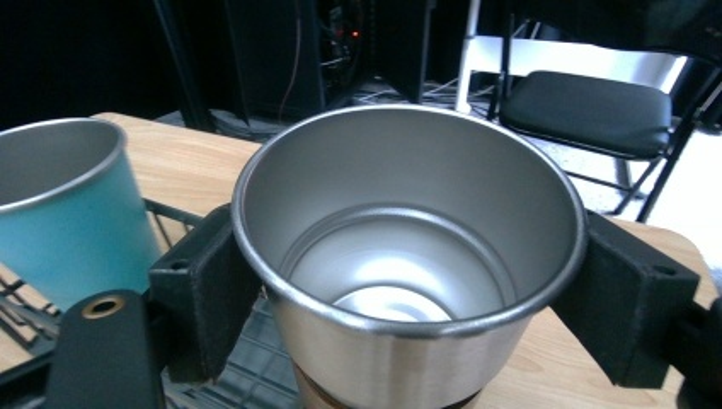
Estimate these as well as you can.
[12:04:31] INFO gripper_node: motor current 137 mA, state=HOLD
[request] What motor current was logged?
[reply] 137 mA
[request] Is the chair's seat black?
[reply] yes, it's black
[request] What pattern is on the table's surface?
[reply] light wood grain
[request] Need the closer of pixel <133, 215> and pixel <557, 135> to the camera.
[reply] pixel <133, 215>
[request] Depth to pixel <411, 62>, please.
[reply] 161.5 centimetres
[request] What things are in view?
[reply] two metal cups, gripper jaws, wire rack, table, folding chair, cables
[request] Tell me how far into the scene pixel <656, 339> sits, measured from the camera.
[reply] 6.6 centimetres
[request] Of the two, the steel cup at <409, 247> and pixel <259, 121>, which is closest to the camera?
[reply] the steel cup at <409, 247>
